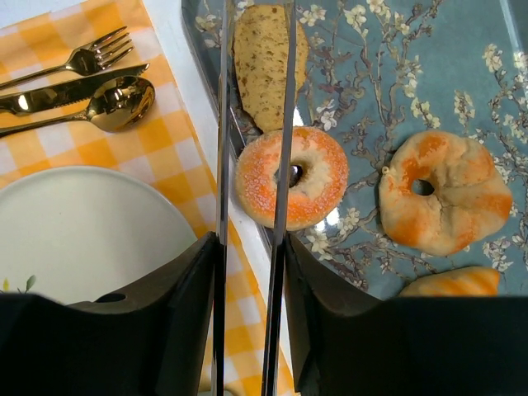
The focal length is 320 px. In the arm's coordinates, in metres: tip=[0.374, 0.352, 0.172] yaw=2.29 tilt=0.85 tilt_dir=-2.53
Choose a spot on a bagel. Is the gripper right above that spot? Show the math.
Bagel: at (318, 198)
Where the gripper would land: (238, 214)
Offset right in the image ≈ 0.062 m
Offset up in the image ≈ 0.016 m
Image right, in the arm's axes = (cos(yaw), sin(yaw)) = (cos(2.29), sin(2.29)) = (-0.659, 0.752)
Image up, in the arm's axes = (-sin(yaw), cos(yaw)) = (-0.752, -0.659)
Move = offset right × image right + offset up × image up = 0.062 × (-0.659, 0.752) + 0.016 × (-0.752, -0.659) = (-0.053, 0.036) m
Target = tip + move = (0.374, 0.352) + (-0.053, 0.036) = (0.321, 0.388) m
Distance to move = √((-0.053)² + 0.036²) = 0.064 m
Lined up (within 0.02 m)? 0.064 ≥ 0.02, so no
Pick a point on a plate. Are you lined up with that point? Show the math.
Plate: at (82, 223)
Where the gripper would land: (238, 214)
Offset right in the image ≈ -0.135 m
Offset up in the image ≈ -0.007 m
Image right, in the arm's axes = (cos(yaw), sin(yaw)) = (cos(2.29), sin(2.29)) = (-0.659, 0.752)
Image up, in the arm's axes = (-sin(yaw), cos(yaw)) = (-0.752, -0.659)
Move = offset right × image right + offset up × image up = -0.135 × (-0.659, 0.752) + (-0.007) × (-0.752, -0.659) = (0.094, -0.097) m
Target = tip + move = (0.374, 0.352) + (0.094, -0.097) = (0.468, 0.255) m
Distance to move = √(0.094² + (-0.097)²) = 0.135 m
Lined up (within 0.02 m)? 0.135 ≥ 0.02, so no
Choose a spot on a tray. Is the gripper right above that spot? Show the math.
Tray: at (462, 49)
Where the gripper would land: (238, 214)
Offset right in the image ≈ 0.210 m
Offset up in the image ≈ 0.155 m
Image right, in the arm's axes = (cos(yaw), sin(yaw)) = (cos(2.29), sin(2.29)) = (-0.659, 0.752)
Image up, in the arm's axes = (-sin(yaw), cos(yaw)) = (-0.752, -0.659)
Move = offset right × image right + offset up × image up = 0.210 × (-0.659, 0.752) + 0.155 × (-0.752, -0.659) = (-0.255, 0.056) m
Target = tip + move = (0.374, 0.352) + (-0.255, 0.056) = (0.119, 0.408) m
Distance to move = √((-0.255)² + 0.056²) = 0.261 m
Lined up (within 0.02 m)? 0.261 ≥ 0.02, so no
